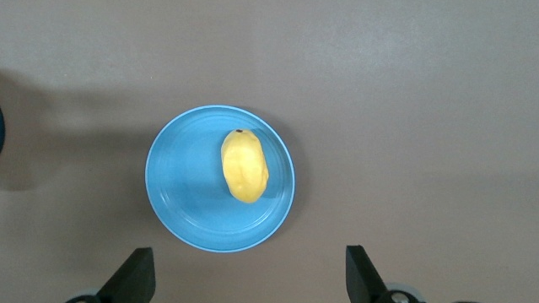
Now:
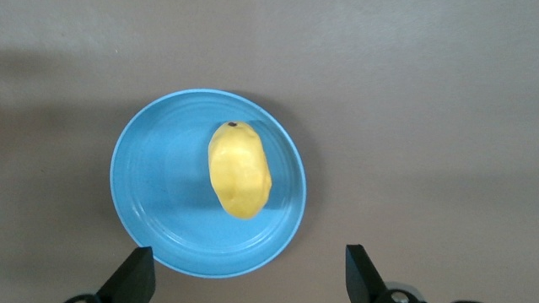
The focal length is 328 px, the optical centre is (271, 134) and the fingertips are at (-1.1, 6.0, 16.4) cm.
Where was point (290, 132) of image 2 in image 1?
[283, 138]
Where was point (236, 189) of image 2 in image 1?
[242, 178]
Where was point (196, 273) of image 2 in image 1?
[209, 249]
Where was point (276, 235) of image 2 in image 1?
[272, 218]
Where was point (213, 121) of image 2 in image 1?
[225, 129]
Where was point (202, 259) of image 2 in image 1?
[214, 238]
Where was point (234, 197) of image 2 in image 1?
[240, 184]
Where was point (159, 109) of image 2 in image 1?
[183, 121]
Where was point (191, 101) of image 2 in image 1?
[208, 114]
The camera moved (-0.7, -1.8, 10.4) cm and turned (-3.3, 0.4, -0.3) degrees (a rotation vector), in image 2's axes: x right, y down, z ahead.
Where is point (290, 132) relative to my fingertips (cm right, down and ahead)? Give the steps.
Same point in image 1: (283, 138)
Lens distortion: small
Without the rotation = (283, 138) rotated by (3.3, -0.4, 0.3) degrees = (281, 119)
Parallax in y = 119 - 132 = -13 px
Pixels from centre = 119 - 134 = -15 px
Depth = (focal length * move down - pixels from centre * move ahead) / parallax = (328 * (-1.8) - (-15) * 10.4) / (-13) = (-590.4 - (-156)) / (-13) = -434.4 / (-13) = 33.4 cm
Right of the camera = (x - centre x) * depth / focal length = (290 - 271) * 33.4 / 328 = 1.9 cm
Down from the camera = (y - centre y) * depth / focal length = (132 - 134) * 33.4 / 328 = -0.2 cm
Offset = (right, down, depth) - fingertips = (1.9, -0.2, 33.4) - (-1.1, 6.0, 16.4) = (3.0, -6.2, 17.0) cm
Would the fingertips close on that exact spot? no
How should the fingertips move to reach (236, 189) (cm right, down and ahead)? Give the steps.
Same point in image 1: (242, 178)
Lens distortion: small
Without the rotation = (242, 178) rotated by (3.3, -0.4, 0.3) degrees = (240, 159)
Parallax in y = 159 - 189 = -30 px
Pixels from centre = 159 - 134 = 25 px
Depth = (focal length * move down - pixels from centre * move ahead) / parallax = (328 * (-1.8) - 25 * 10.4) / (-30) = (-590.4 - 260) / (-30) = -850.4 / (-30) = 28.3 cm
Right of the camera = (x - centre x) * depth / focal length = (236 - 271) * 28.3 / 328 = -3.0 cm
Down from the camera = (y - centre y) * depth / focal length = (189 - 134) * 28.3 / 328 = 4.7 cm
Offset = (right, down, depth) - fingertips = (-3.0, 4.7, 28.3) - (-1.1, 6.0, 16.4) = (-1.9, -1.3, 11.9) cm
Would the fingertips close on that exact spot? no
